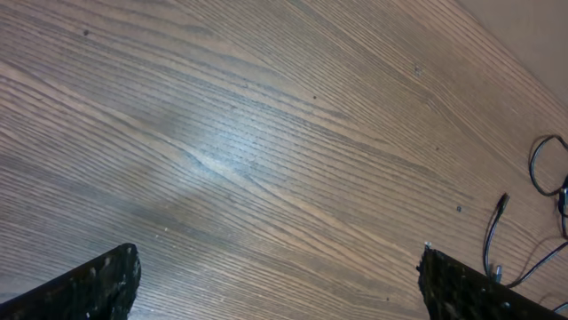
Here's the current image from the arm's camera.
How far do you reckon the spot at [551, 187] is from the spot at [503, 116], in m? No need to be exact. Leave out the unit.
0.18
Depth of the spot at [503, 116] from the viewer, in m? No need to be exact. Leave out the unit.
0.48
In this picture, how far from the camera is the spot at [438, 117], in m? No need to be exact. Leave out the unit.
0.43
Tell me if the spot at [256, 281] is nearer to the camera than 0.2 metres.
no
